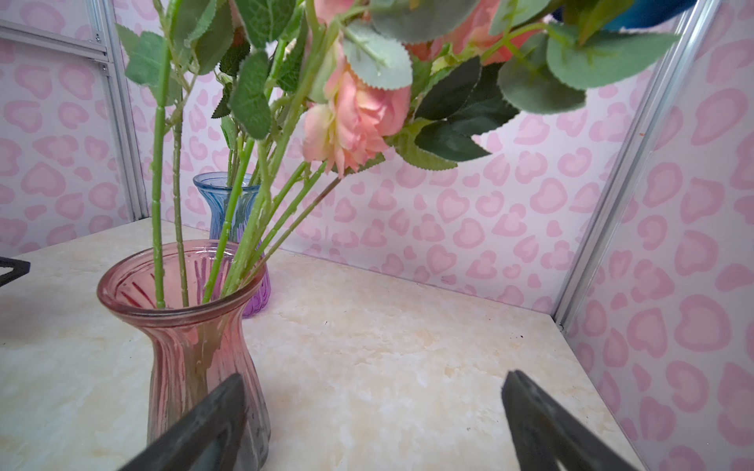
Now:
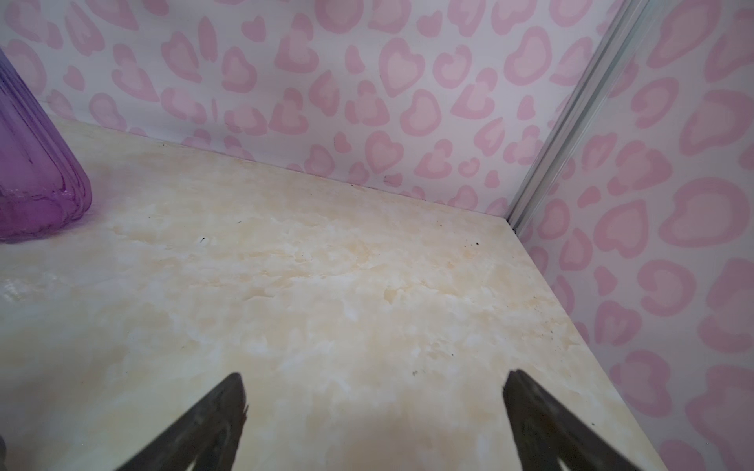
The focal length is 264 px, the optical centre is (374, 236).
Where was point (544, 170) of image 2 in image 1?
[578, 276]
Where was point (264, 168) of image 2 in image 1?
[355, 271]
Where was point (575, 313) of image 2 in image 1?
[623, 408]
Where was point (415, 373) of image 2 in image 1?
[468, 429]
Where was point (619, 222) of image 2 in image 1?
[644, 325]
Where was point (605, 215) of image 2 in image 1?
[633, 318]
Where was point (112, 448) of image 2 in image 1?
[302, 437]
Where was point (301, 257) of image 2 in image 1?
[386, 339]
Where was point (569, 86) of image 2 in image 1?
[587, 213]
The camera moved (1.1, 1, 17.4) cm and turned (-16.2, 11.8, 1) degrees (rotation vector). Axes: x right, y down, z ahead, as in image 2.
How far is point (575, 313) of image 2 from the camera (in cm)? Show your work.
In image 1: (623, 408)
Lens distortion: small, but non-square pixels can throw off triangulation
Depth ≈ 39.9 cm
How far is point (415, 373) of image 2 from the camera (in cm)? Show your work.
In image 1: (468, 429)
Lens distortion: small, but non-square pixels can throw off triangulation
Depth ≈ 23.5 cm
